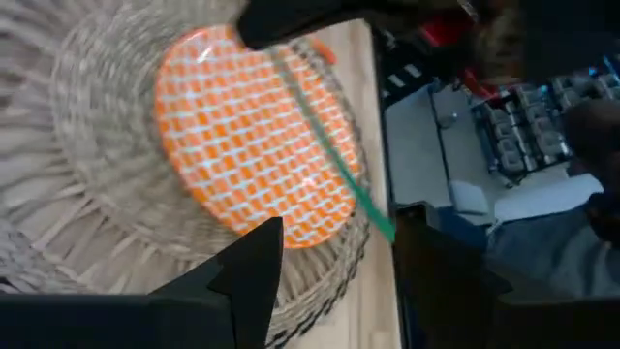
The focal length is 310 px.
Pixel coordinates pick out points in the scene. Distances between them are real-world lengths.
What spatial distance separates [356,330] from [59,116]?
0.970ft

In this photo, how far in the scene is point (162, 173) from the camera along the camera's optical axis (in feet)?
0.73

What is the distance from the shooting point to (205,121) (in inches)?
9.64

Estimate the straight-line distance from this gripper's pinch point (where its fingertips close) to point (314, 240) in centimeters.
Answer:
16.5

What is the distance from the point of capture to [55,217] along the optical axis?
173mm

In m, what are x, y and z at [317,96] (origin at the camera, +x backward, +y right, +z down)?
(-0.346, 0.006, -0.089)

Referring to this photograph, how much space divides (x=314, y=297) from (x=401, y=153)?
6.478 ft

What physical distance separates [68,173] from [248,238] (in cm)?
16.2

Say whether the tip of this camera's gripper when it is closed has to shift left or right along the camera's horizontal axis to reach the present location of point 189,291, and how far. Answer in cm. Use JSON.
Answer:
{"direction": "left", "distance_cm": 3.3}

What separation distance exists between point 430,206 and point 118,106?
332 mm

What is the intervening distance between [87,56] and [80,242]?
4.98 inches

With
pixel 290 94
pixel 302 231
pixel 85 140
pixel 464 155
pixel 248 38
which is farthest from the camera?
pixel 464 155

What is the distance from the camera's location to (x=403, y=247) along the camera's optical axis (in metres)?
0.10

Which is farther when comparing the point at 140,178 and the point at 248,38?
the point at 140,178

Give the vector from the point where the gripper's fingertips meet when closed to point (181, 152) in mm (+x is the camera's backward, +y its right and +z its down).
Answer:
(-104, -99, -36)

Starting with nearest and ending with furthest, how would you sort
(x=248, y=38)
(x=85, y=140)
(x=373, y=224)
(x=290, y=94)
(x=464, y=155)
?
(x=248, y=38) → (x=85, y=140) → (x=290, y=94) → (x=373, y=224) → (x=464, y=155)

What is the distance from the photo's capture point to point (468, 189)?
3.291 feet

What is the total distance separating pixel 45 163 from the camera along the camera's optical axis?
17.8cm

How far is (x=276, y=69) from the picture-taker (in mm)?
319

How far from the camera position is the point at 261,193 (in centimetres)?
26.0

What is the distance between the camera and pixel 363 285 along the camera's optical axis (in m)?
0.33

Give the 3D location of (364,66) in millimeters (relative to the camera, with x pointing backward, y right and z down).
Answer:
(-499, 84, -177)

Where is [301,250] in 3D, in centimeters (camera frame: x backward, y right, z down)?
(-28.6, -1.0, 6.6)

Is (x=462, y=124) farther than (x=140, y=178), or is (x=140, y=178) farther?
(x=462, y=124)

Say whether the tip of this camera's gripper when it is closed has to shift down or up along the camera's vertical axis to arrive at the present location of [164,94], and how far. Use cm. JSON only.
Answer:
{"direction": "up", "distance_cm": 7.7}

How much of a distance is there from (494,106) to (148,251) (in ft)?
13.60
